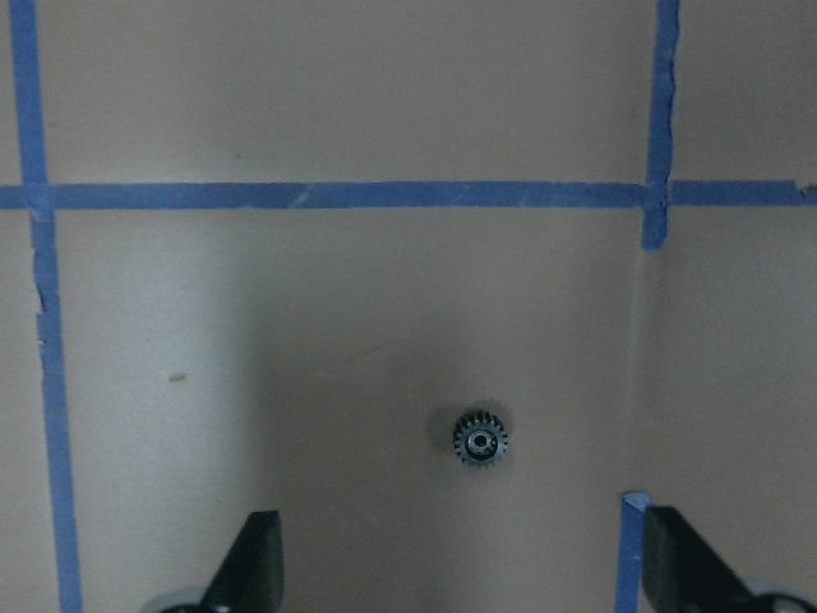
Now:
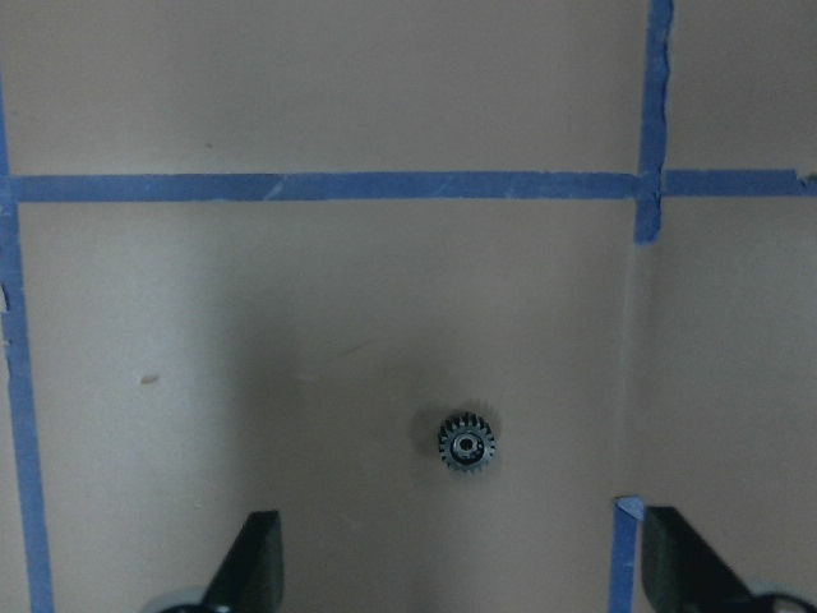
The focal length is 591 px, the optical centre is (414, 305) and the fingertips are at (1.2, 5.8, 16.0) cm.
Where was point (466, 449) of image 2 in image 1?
[481, 446]
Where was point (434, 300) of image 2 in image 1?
[451, 303]
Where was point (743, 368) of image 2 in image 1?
[745, 369]
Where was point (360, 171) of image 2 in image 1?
[381, 181]
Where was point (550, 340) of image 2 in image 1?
[561, 341]
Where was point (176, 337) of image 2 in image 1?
[204, 338]
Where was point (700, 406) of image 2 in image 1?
[703, 406]
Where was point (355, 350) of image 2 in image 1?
[375, 350]
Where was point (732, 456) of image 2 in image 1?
[733, 454]
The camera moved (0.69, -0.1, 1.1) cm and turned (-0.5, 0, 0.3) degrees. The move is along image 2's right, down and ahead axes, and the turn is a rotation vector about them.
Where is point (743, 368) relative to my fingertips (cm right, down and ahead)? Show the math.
Match in image 1: (745, 369)
Lens distortion: small
Corrected for the turn = (745, 369) rotated by (0.5, 0, -0.3) degrees = (745, 362)
Shift in y = 362 − 368 = -6 px, too small to triangulate
Estimated depth ≈ 23.2 cm
Right of the camera = (x − centre x) × depth ÷ focal length = (743 − 414) × 23.2 ÷ 591 = 12.9 cm
Down from the camera = (y − centre y) × depth ÷ focal length = (368 − 305) × 23.2 ÷ 591 = 2.5 cm
Offset = (right, down, depth) − fingertips = (12.9, 2.5, 23.2) − (1.2, 5.8, 16.0) = (11.7, -3.3, 7.2) cm
Would the fingertips close on that exact spot? no
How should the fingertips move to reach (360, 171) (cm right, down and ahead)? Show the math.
Match in image 1: (381, 181)
Lens distortion: small
Corrected for the turn = (381, 181) rotated by (0.5, 0, -0.3) degrees = (380, 176)
Shift in x = 380 − 360 = 20 px
Pixels from centre = 380 − 414 = -34 px
Depth = (focal length × move right − pixels from centre × move ahead) ÷ shift = (591 × 0.69 − (-34) × 1.1) ÷ 20 = (407.79 − (-37.4)) ÷ 20 = 445.19 ÷ 20 = 22.3 cm
Right of the camera = (x − centre x) × depth ÷ focal length = (360 − 414) × 22.3 ÷ 591 = -2.0 cm
Down from the camera = (y − centre y) × depth ÷ focal length = (171 − 305) × 22.3 ÷ 591 = -5.1 cm
Offset = (right, down, depth) − fingertips = (-2.0, -5.1, 22.3) − (1.2, 5.8, 16.0) = (-3.2, -10.9, 6.3) cm
Would the fingertips close on that exact spot? no
